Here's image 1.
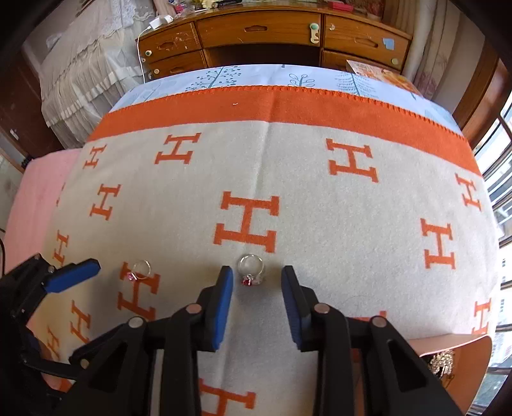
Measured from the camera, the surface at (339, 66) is 53.6 cm away.
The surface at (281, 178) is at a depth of 15.6 cm.
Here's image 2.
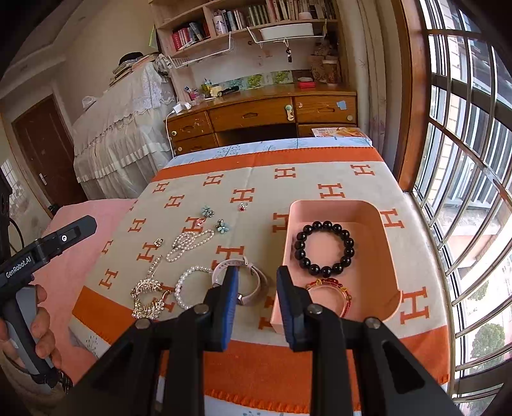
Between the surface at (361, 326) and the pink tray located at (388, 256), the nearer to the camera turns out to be the surface at (361, 326).
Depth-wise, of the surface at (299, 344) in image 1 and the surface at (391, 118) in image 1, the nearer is the surface at (299, 344) in image 1.
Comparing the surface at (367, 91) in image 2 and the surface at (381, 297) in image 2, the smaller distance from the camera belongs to the surface at (381, 297) in image 2.
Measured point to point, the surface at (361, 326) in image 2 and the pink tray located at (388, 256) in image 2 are 16.0 cm apart.
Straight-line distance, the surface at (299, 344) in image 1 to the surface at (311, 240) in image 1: 7.9 cm.
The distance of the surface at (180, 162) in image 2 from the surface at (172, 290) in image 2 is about 47.8 cm.
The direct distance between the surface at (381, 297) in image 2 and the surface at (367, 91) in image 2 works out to 98.2 cm.
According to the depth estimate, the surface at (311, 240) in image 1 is 13.4 cm from the camera.
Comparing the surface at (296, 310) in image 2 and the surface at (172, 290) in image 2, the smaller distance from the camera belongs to the surface at (296, 310) in image 2.
